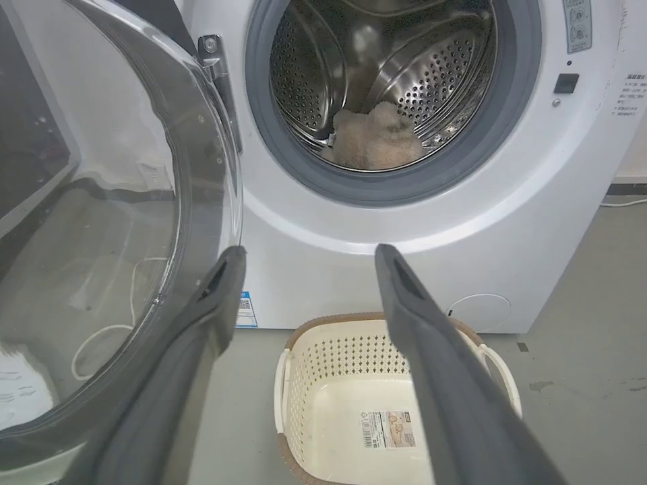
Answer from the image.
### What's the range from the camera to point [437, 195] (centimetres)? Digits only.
47.7

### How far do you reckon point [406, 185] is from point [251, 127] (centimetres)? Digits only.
23.1

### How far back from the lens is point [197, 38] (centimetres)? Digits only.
36.4

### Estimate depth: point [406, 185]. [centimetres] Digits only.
47.5

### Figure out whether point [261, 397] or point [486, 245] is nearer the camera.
point [486, 245]

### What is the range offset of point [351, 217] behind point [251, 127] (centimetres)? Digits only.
8.2

